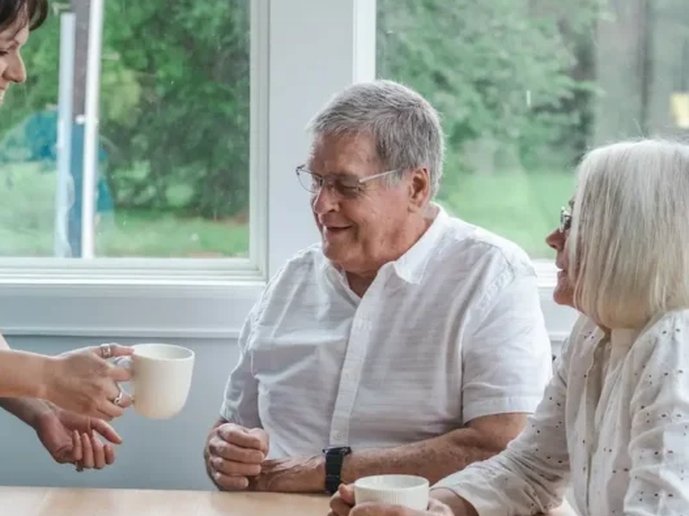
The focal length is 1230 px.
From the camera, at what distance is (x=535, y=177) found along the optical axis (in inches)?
122

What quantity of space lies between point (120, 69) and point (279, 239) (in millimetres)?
600

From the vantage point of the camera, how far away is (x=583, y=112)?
10.1 ft

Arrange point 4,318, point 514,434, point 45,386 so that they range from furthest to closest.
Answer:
1. point 4,318
2. point 514,434
3. point 45,386

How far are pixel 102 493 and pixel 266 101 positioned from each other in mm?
1252

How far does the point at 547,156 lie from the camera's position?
122 inches

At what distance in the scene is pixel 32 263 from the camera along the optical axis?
122 inches

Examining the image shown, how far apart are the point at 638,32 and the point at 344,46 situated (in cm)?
75

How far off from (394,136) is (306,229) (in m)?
0.67

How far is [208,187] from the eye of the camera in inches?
121

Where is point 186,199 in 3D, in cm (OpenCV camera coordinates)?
(-40, -15, 309)

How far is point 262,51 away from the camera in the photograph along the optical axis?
2946 millimetres

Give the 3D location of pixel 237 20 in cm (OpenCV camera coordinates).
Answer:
(-26, -58, 303)

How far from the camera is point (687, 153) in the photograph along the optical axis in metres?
1.71

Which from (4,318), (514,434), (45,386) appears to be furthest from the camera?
(4,318)

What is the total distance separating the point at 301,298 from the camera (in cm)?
243

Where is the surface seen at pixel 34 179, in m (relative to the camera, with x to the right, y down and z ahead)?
(-0.79, -0.20, 3.11)

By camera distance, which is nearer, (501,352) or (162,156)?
(501,352)

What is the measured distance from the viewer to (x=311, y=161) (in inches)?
91.5

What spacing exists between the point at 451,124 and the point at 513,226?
0.30m

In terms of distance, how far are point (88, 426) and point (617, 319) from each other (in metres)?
0.92

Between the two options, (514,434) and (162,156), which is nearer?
(514,434)

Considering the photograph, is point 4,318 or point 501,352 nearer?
point 501,352
